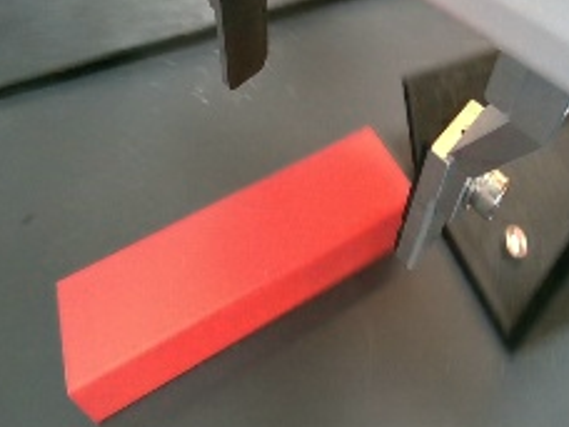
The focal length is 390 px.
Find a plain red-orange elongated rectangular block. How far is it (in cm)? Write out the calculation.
Pixel: (145, 313)
Edge pixels: (64, 359), (398, 169)
Apparent size = √((398 - 64)² + (359 - 169)²) = 384 px
Physical size ≈ 15.0 cm
Depth = focal length · physical size / apparent size = 390 · 15.0 / 384 = 15.2 cm
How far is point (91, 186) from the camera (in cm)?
21.7
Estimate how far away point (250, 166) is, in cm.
22.2
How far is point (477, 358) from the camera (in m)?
0.165
